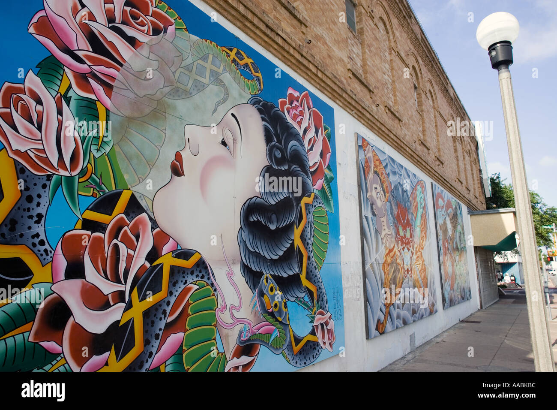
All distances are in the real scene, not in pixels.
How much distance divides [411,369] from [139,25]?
6.43 metres

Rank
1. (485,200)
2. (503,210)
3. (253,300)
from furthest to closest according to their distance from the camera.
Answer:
1. (485,200)
2. (503,210)
3. (253,300)

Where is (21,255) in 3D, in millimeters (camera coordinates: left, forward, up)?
(1598, 2170, -316)

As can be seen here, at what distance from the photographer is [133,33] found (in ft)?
9.74

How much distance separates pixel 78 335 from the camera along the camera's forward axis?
2.36 m

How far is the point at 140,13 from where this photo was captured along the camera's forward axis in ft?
9.96

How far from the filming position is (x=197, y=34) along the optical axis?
3.52 metres

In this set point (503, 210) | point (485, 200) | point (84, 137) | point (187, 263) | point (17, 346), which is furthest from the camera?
point (485, 200)

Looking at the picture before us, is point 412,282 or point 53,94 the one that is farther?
point 412,282

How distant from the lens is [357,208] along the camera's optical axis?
612 cm

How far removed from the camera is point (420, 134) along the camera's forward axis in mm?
10680

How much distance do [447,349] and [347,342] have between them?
3.94 m

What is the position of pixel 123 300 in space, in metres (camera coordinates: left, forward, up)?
(1.16, 2.62, -0.71)

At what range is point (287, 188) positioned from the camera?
14.8ft

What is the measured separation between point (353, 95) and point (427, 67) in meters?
8.00

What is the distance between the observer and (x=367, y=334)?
5719mm

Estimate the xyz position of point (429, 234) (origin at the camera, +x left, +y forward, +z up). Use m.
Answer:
(-4.24, 9.83, -0.84)

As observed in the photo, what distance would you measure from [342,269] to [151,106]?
3622 mm

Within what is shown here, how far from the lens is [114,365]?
8.29 ft

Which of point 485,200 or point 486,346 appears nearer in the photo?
point 486,346

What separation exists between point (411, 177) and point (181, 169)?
24.1 ft

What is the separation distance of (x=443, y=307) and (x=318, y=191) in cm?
732

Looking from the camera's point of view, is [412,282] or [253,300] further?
[412,282]
